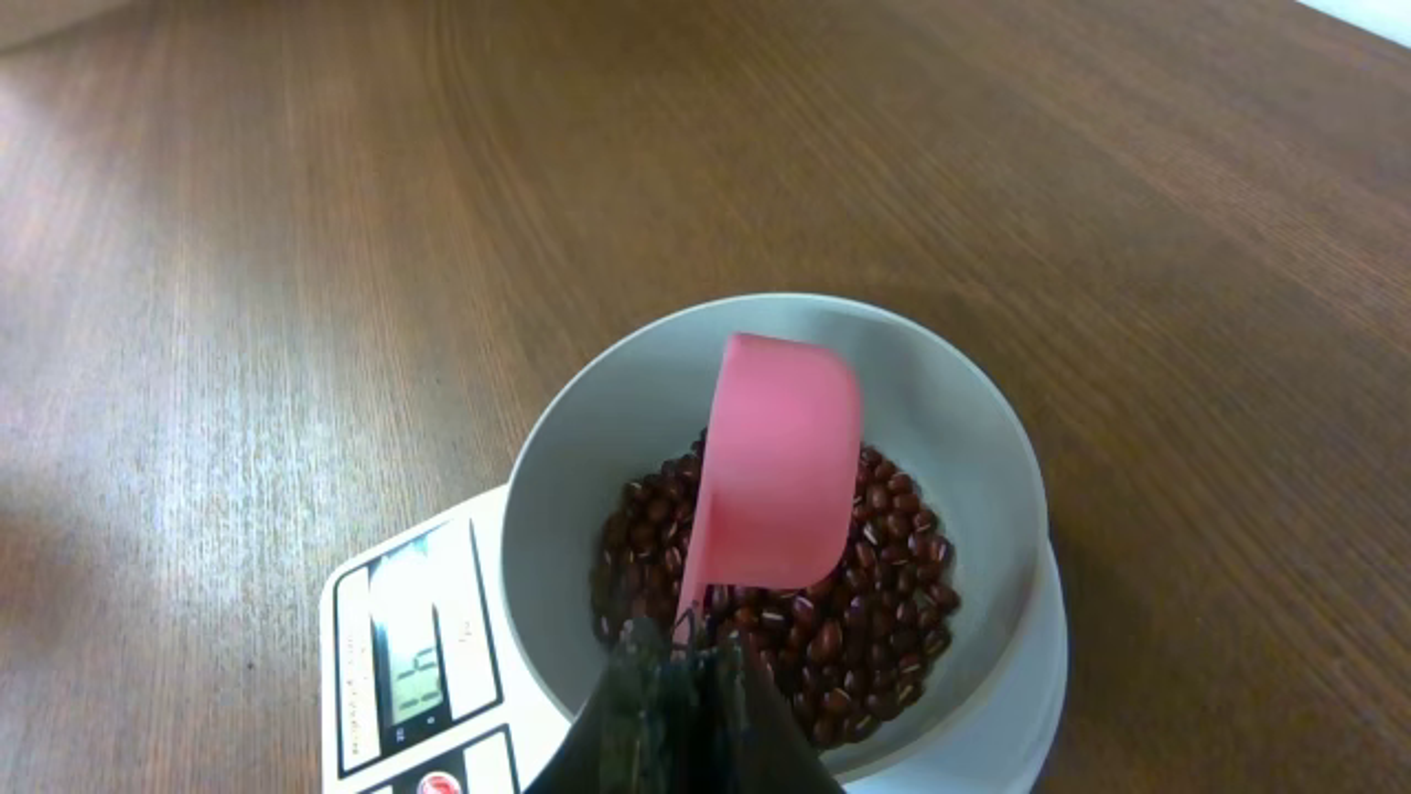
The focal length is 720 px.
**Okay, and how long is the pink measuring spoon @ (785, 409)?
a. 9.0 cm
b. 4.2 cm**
b. 4.2 cm

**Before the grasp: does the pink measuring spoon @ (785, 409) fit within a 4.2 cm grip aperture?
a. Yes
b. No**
a. Yes

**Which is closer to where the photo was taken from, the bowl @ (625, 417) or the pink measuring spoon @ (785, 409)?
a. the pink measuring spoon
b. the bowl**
a. the pink measuring spoon

